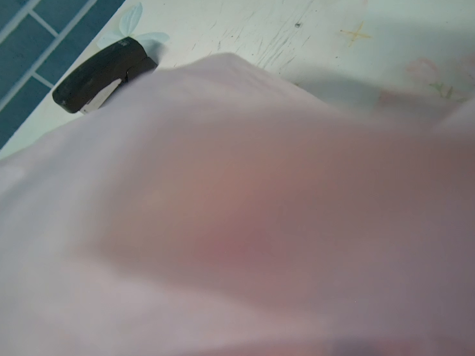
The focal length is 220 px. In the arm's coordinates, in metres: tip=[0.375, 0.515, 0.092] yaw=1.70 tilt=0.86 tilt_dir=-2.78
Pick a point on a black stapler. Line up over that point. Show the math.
Black stapler: at (103, 74)
Spot straight below the gripper: (281, 295)
Gap right in the picture ≈ -0.161 m
Gap up in the picture ≈ 0.184 m
Picture right, in the arm's axes = (cos(yaw), sin(yaw)) = (cos(1.70), sin(1.70)) = (-0.129, 0.992)
Picture up, in the arm's axes = (-sin(yaw), cos(yaw)) = (-0.992, -0.129)
Move = gap right * picture right + gap up * picture up = -0.161 * (-0.129, 0.992) + 0.184 * (-0.992, -0.129) = (-0.162, -0.183) m
Goal = tip + move = (0.375, 0.515) + (-0.162, -0.183) = (0.213, 0.332) m
Distance to move = sqrt((-0.162)^2 + (-0.183)^2) = 0.244 m
Lined up to begin with (within 0.02 m)? 0.244 >= 0.02, so no
